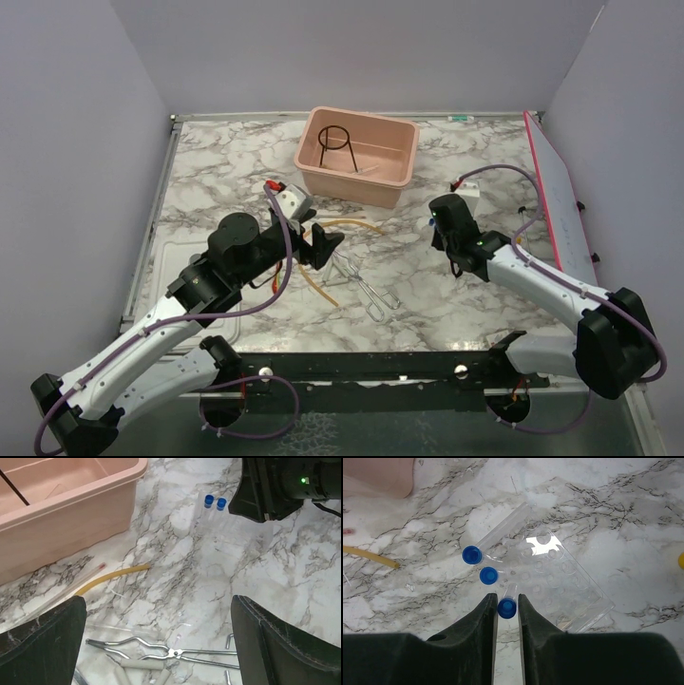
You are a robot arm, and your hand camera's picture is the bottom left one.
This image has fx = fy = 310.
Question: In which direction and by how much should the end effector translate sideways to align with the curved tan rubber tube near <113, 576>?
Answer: left: 0.084 metres

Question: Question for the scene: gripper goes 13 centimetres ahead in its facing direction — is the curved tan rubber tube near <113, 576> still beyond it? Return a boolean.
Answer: true

